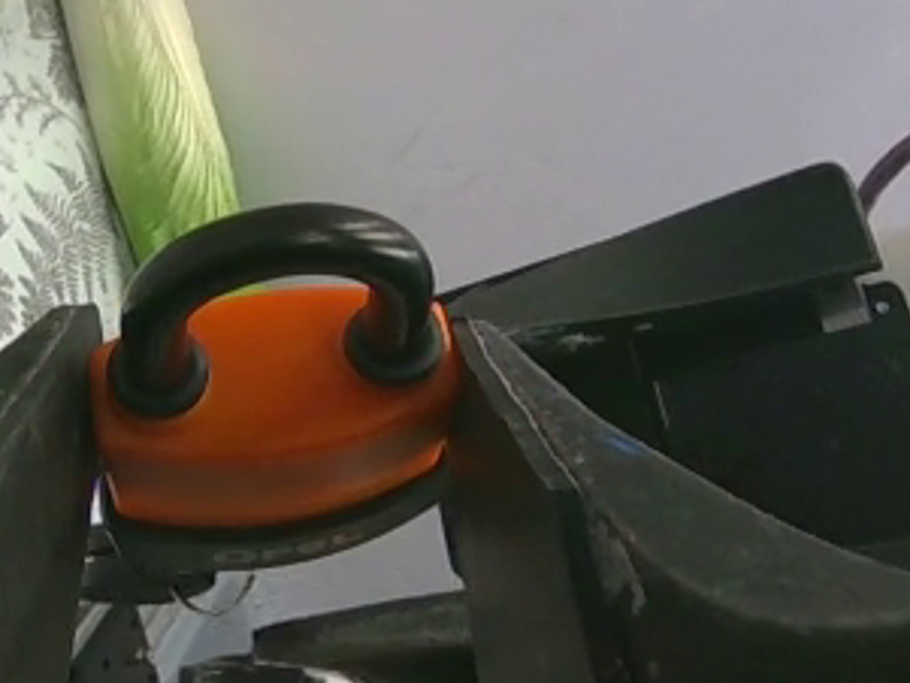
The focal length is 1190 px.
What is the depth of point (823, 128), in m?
0.702
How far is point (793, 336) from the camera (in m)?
0.221
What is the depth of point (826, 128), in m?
0.702
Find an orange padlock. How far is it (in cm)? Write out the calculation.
Location: (270, 427)
Edge pixels: (96, 404), (454, 367)
Size in pixels = √((454 − 96)² + (404 − 367)²) = 360 px
Physical size ≈ 4.0 cm
Depth = focal length × physical size / size in pixels = 1190 × 4.0 / 360 = 13.2 cm
